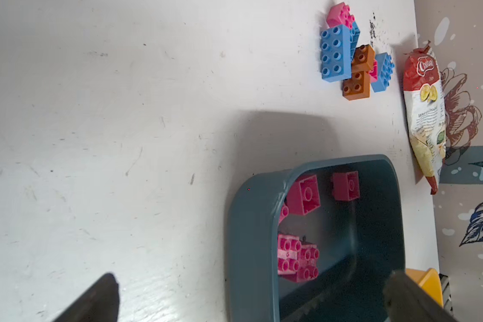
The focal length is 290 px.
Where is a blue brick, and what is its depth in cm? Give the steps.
Position in the image: (337, 38)
Edge pixels: (335, 26), (338, 80)
Span in the image = √((338 − 335)² + (80 − 26)²) = 54 px
Actual span ≈ 6.8 cm
Depth = focal length × actual span ÷ span in the image = 290 × 6.8 ÷ 54 = 36.5 cm
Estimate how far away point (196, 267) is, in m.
0.222
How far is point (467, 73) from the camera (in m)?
0.697
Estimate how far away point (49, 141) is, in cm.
16.3
